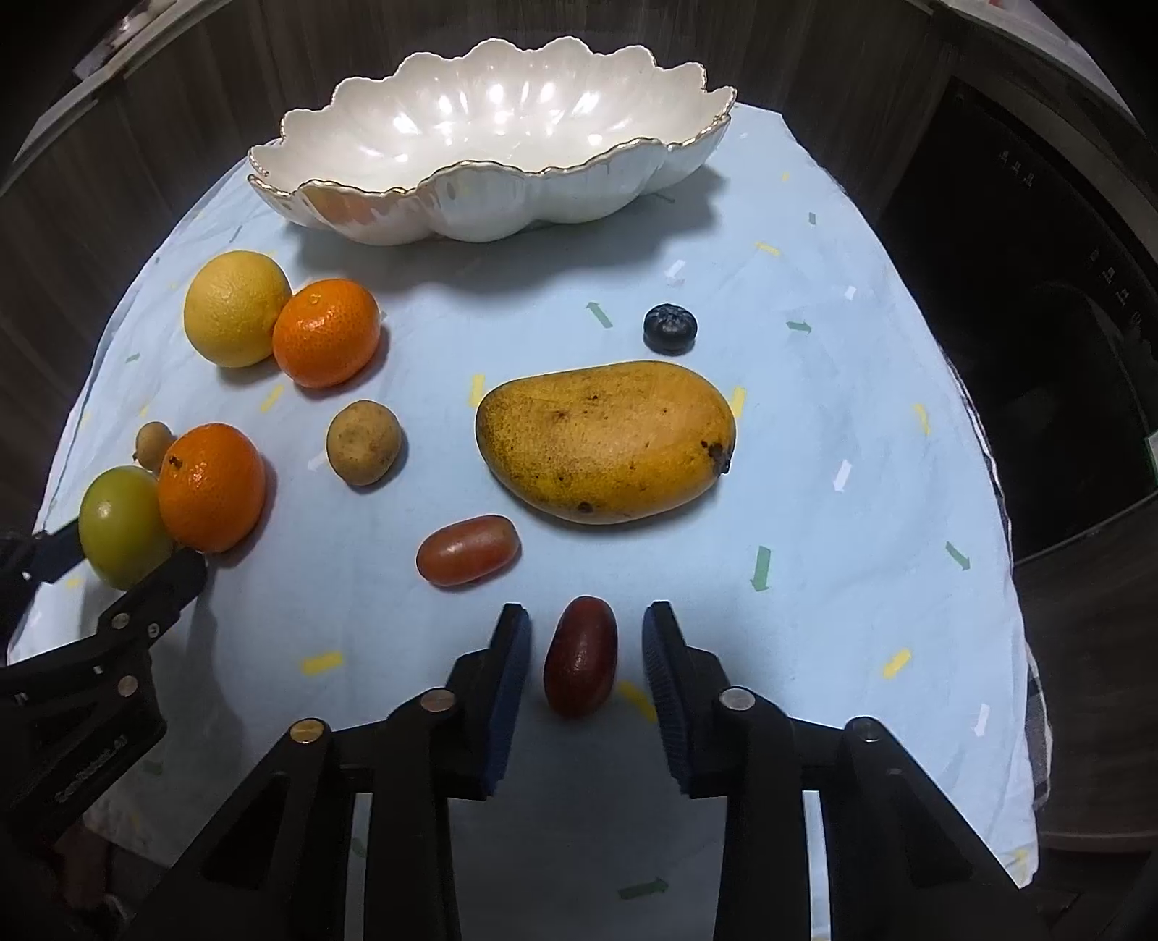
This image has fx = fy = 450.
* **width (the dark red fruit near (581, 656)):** 0.019 meters
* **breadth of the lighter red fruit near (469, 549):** 0.018 meters
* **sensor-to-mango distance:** 0.114 meters
